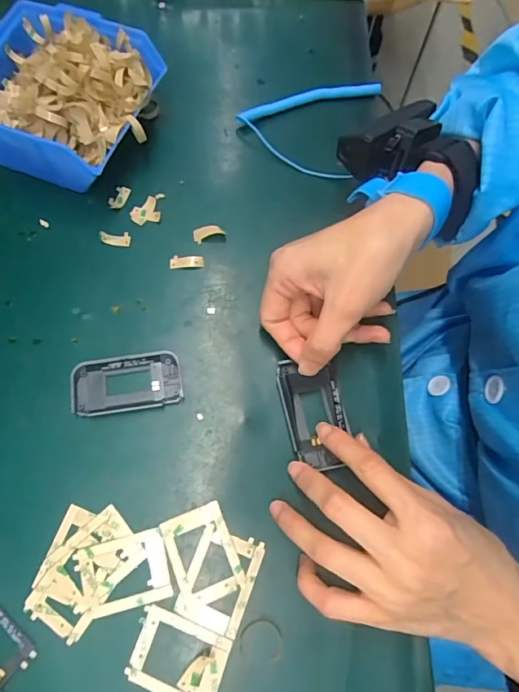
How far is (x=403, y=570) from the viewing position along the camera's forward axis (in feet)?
0.796

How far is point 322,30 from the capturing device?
0.448m

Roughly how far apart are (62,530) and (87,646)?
0.217 feet

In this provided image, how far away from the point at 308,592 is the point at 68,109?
36.5cm

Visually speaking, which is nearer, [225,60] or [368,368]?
[368,368]

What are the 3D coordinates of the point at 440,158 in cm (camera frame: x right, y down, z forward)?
(11.2, -11.8, 29.9)

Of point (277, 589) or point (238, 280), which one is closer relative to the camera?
point (277, 589)

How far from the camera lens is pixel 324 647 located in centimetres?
27.2

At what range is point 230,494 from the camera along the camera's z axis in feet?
0.972

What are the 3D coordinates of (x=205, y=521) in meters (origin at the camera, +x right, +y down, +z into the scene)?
(-0.035, 0.111, 0.290)

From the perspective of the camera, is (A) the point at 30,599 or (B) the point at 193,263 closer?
(A) the point at 30,599

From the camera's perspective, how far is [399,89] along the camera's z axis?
139.8 cm

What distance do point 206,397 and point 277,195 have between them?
17.7 centimetres

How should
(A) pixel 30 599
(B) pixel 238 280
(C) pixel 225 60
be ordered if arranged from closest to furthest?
(A) pixel 30 599
(B) pixel 238 280
(C) pixel 225 60

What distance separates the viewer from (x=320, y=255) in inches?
11.24

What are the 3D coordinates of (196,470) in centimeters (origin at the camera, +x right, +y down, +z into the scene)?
(-4.3, 8.2, 30.1)

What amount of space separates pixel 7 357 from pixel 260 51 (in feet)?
1.207

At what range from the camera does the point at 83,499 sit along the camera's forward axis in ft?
0.946

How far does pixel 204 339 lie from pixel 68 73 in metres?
0.230

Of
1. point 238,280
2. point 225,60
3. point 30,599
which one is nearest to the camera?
point 30,599

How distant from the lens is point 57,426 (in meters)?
0.302

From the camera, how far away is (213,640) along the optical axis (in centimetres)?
26.9

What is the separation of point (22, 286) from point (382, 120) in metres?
0.295
